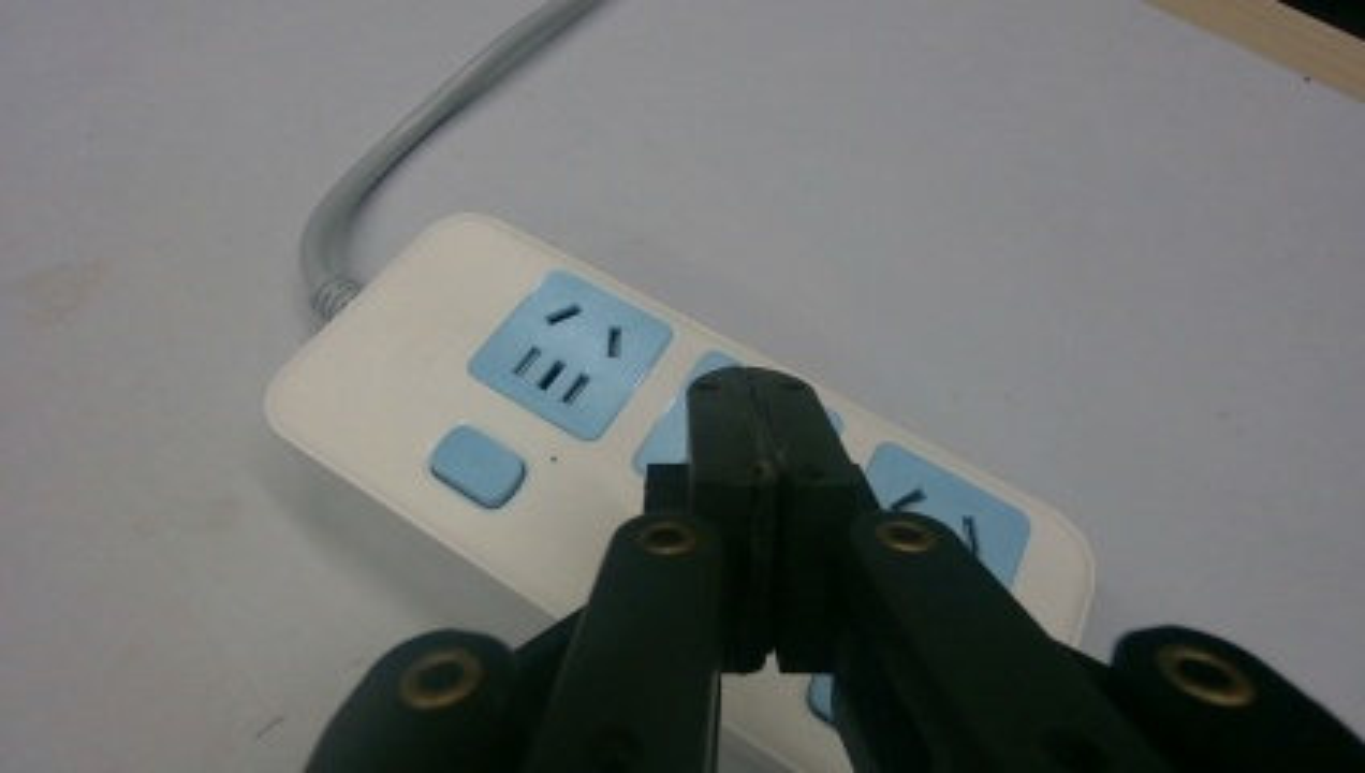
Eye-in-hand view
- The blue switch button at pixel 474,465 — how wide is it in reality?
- about 0.5 inches
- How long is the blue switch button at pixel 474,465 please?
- about 0.7 inches
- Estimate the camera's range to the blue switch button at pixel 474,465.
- about 5.4 inches
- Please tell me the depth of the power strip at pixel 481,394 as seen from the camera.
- about 5.8 inches
